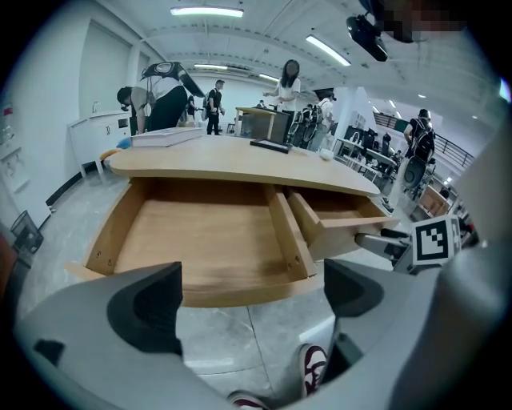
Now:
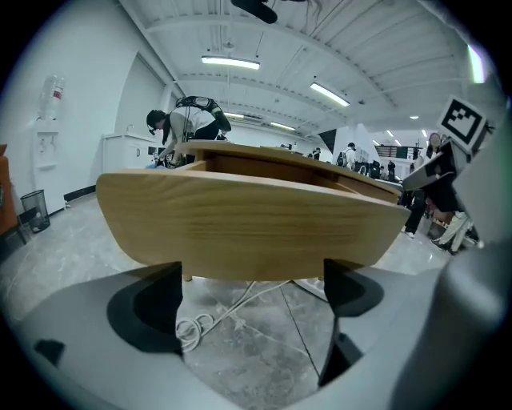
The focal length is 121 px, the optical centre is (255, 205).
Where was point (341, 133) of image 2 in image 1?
[338, 93]
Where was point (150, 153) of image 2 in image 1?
[121, 126]
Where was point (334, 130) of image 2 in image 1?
[331, 89]
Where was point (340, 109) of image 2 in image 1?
[340, 68]
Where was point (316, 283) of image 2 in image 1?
hidden
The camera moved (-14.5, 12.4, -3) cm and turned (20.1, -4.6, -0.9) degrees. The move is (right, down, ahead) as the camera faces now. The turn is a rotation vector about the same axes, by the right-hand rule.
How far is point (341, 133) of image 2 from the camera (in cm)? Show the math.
Match in image 1: (338, 93)
Lens distortion: too large to triangulate
Estimated depth ≈ 376.7 cm
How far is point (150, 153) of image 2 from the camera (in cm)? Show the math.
Match in image 1: (121, 126)
Lens distortion: too large to triangulate
Estimated depth ≈ 165.9 cm
